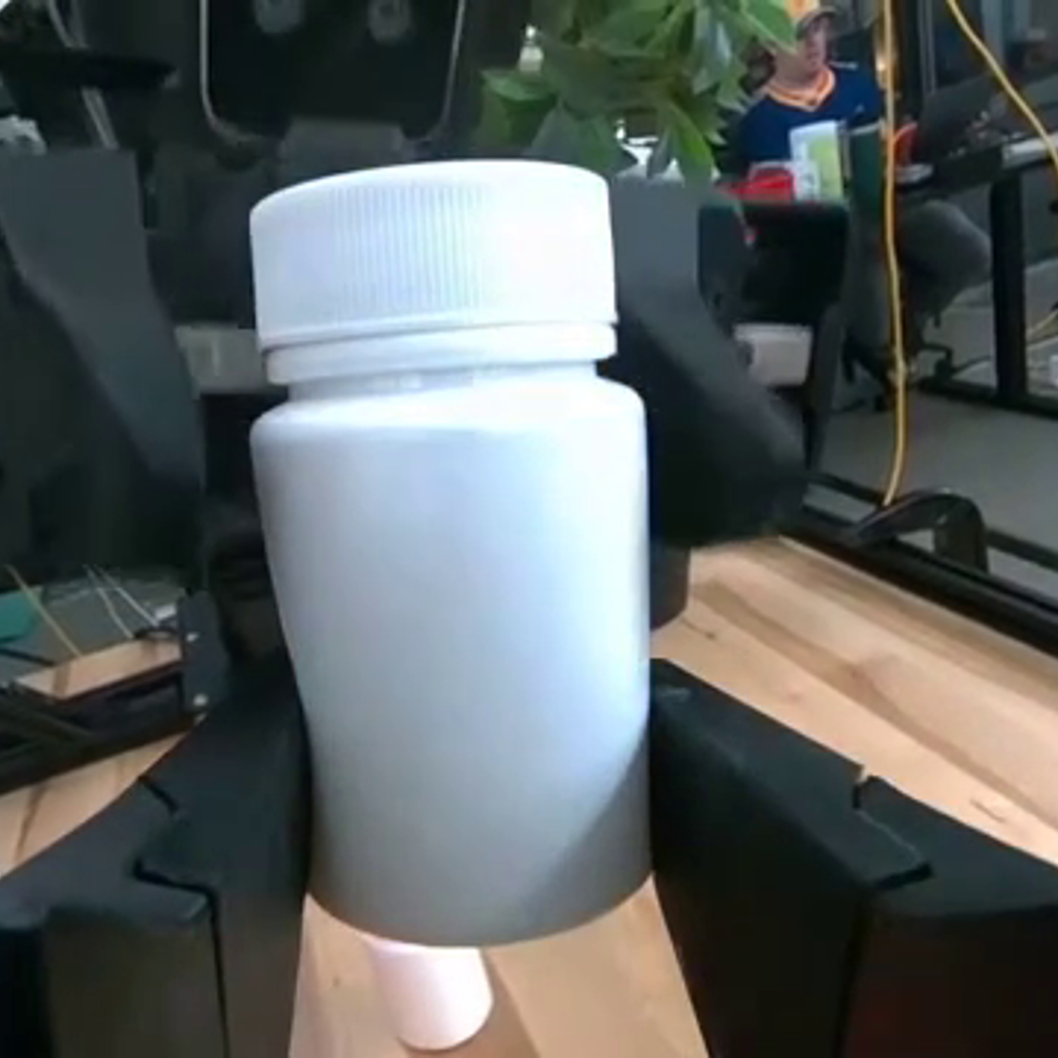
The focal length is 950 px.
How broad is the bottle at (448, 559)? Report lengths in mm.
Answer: Best guess: 36 millimeters.
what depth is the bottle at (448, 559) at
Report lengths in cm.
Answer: About 8.2 centimeters.
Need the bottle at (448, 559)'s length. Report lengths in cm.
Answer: Best guess, 6.9 centimeters.
